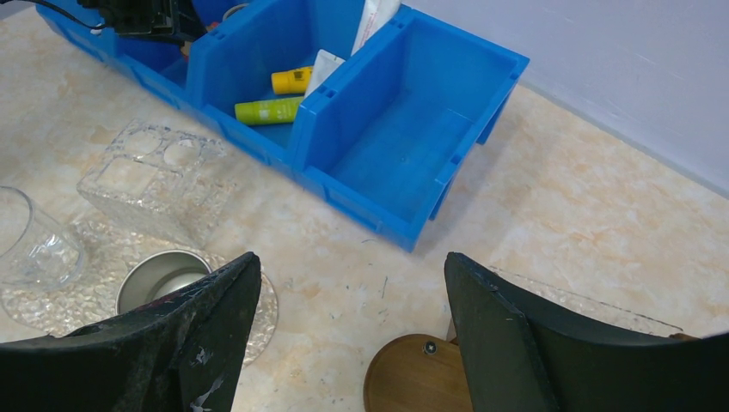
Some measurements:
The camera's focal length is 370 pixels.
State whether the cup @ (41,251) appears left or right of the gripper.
left
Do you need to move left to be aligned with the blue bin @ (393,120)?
no
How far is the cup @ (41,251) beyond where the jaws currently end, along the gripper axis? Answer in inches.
4 inches
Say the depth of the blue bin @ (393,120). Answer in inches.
20 inches
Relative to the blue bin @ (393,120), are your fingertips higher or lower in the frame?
lower
